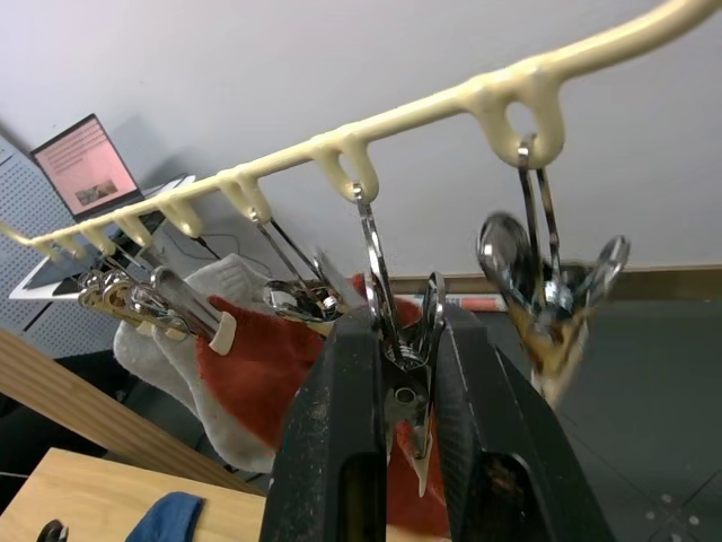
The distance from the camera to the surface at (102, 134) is 1137 mm.
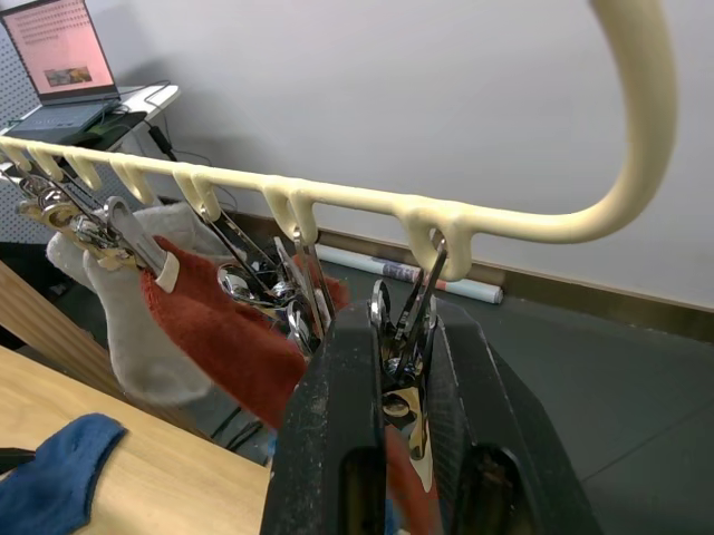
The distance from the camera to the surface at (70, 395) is 406 mm.
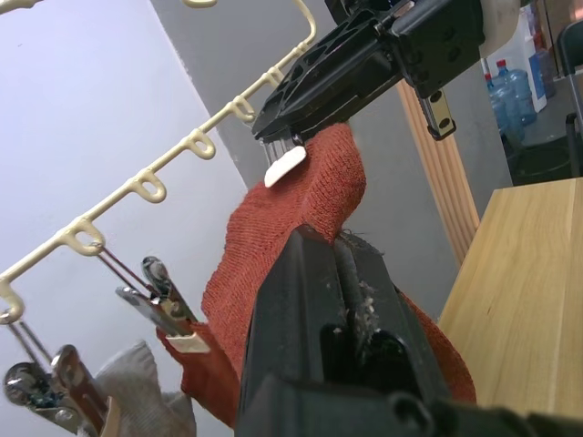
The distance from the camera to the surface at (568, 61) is 930 mm.
